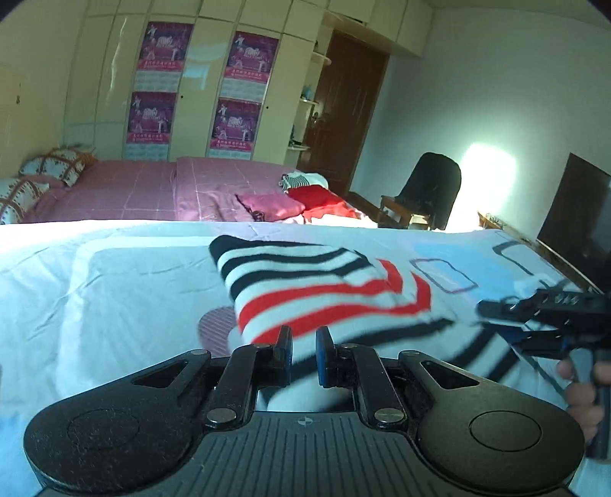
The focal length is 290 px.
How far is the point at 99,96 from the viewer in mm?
1594

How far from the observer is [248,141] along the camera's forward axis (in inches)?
97.67

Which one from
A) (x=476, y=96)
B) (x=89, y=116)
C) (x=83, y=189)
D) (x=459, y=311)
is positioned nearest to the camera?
(x=459, y=311)

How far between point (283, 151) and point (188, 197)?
1.755 metres

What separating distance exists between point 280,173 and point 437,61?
2.356m

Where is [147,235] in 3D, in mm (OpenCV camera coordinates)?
(-232, -40, 377)

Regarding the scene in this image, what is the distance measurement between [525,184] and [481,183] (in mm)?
469

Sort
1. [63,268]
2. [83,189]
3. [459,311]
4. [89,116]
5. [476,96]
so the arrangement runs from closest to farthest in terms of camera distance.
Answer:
[63,268]
[459,311]
[83,189]
[89,116]
[476,96]

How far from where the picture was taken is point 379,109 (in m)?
3.232

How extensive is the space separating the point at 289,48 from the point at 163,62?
1.129 m

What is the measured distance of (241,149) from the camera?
2503 mm

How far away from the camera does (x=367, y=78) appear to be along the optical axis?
116.54 inches

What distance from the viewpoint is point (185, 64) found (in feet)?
5.920

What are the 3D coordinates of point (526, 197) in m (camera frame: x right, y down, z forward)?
(1.905, -0.554, 1.858)

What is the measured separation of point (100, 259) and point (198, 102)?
7.654ft

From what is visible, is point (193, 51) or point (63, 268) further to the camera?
point (193, 51)

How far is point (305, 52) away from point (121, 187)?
6.738ft

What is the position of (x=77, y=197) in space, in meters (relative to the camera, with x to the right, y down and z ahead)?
(-1.101, -0.315, 1.032)

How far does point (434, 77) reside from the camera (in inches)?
95.49

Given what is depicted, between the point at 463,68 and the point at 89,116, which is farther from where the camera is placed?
the point at 463,68

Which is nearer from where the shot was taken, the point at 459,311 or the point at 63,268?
the point at 63,268

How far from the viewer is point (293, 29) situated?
1.953 m

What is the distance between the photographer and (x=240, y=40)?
1.863 metres
